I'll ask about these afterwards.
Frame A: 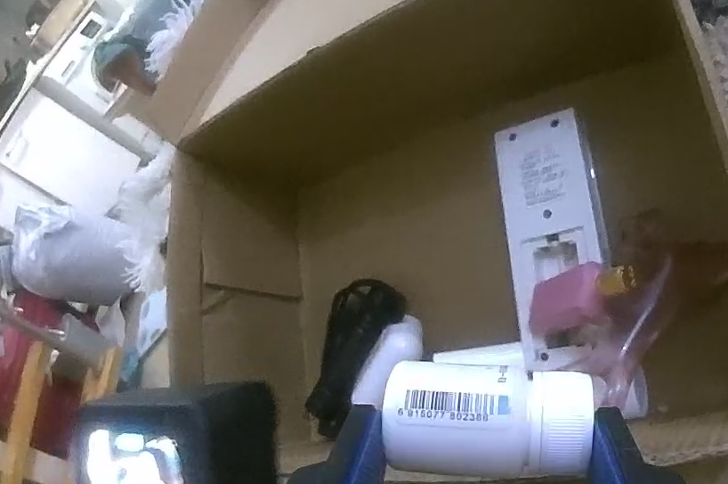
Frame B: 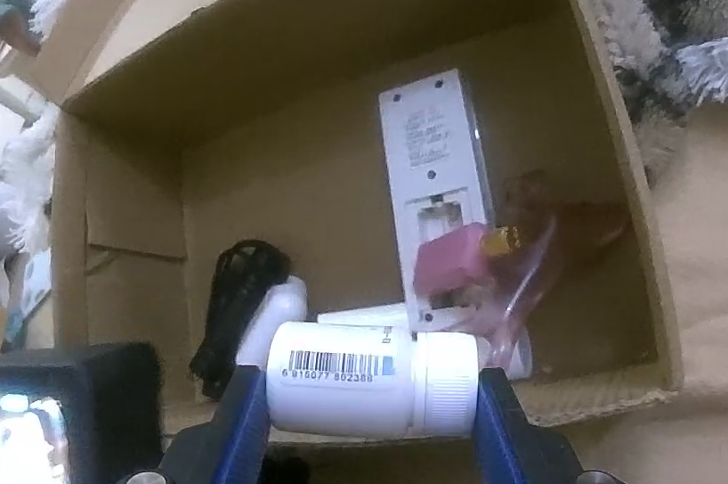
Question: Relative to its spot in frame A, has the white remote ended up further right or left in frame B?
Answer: left

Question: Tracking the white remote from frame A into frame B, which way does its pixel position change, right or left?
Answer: left

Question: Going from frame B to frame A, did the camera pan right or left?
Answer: left

